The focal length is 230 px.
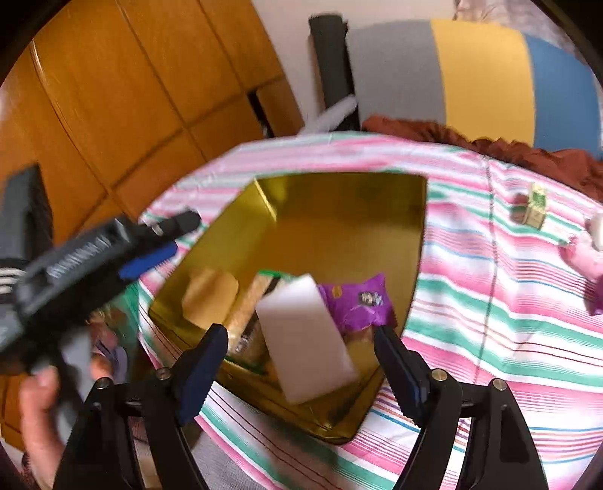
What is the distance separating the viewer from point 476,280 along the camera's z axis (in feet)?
0.588

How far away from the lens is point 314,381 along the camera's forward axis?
5.93 inches

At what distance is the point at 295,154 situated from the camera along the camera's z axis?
1.619ft

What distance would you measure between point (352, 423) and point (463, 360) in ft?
0.339

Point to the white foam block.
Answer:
(305, 336)

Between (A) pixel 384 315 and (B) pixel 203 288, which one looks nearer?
(A) pixel 384 315

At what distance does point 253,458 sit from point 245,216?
331 millimetres

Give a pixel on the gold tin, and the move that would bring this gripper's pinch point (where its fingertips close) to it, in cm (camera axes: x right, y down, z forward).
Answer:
(339, 210), offset (5.4, -11.0, 18.7)

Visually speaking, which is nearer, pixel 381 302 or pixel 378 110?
pixel 381 302

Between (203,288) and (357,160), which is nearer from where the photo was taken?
(203,288)

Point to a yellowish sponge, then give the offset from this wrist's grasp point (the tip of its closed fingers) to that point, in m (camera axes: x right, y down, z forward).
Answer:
(211,297), offset (-0.102, 0.003, 0.121)

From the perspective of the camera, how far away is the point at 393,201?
0.904 ft

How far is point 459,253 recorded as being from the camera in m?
0.204

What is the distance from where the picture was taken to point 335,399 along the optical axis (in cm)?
16.7

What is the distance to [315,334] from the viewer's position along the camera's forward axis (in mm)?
169

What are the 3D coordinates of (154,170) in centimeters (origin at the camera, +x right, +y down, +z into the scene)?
(-52.6, -33.6, 66.7)

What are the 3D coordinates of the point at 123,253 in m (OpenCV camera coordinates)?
(-0.079, -0.005, 0.082)

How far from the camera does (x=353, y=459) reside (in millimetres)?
125

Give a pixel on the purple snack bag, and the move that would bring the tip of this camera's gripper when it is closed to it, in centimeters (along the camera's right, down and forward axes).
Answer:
(358,301), offset (4.6, -0.6, 5.2)

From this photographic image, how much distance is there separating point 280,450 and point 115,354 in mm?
337

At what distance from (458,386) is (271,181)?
1.182ft
